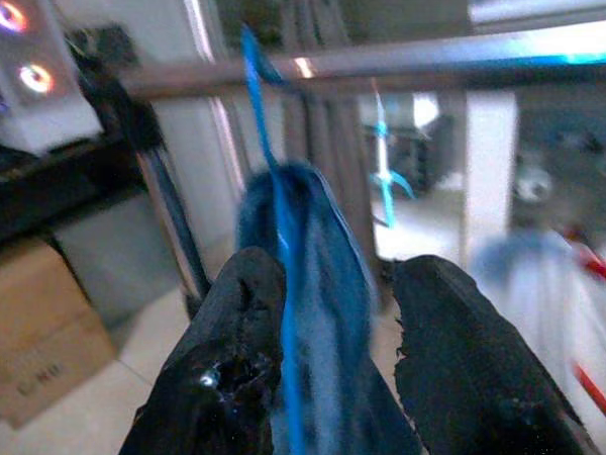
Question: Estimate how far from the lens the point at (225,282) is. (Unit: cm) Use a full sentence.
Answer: The estimated depth of the point at (225,282) from the camera is 7.9 cm.

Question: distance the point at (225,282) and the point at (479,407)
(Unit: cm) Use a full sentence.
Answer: The actual distance between the point at (225,282) and the point at (479,407) is close to 4.8 cm.

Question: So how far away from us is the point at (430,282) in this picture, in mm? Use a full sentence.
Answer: Measured from the camera, the point at (430,282) is 83 mm away.

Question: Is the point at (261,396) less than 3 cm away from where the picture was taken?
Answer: no

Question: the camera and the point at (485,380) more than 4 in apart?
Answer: no

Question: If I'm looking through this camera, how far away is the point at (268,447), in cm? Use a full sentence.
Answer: The point at (268,447) sits 6.9 cm from the camera.

